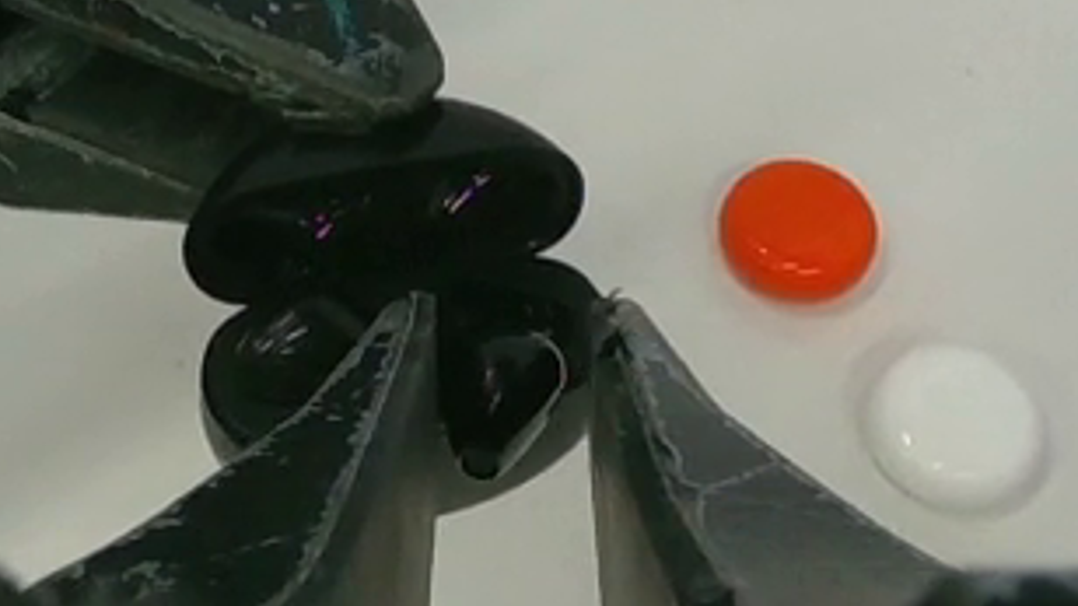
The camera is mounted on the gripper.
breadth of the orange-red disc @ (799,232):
0.048 m
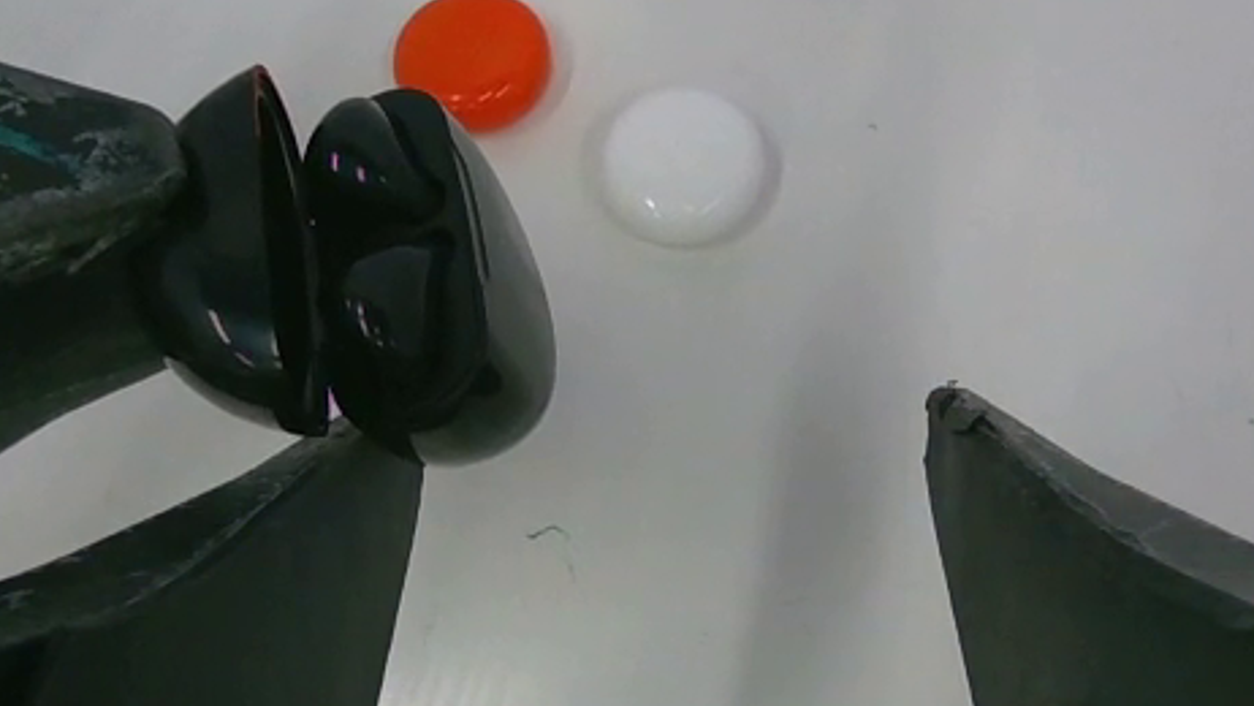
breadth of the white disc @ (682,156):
0.048 m
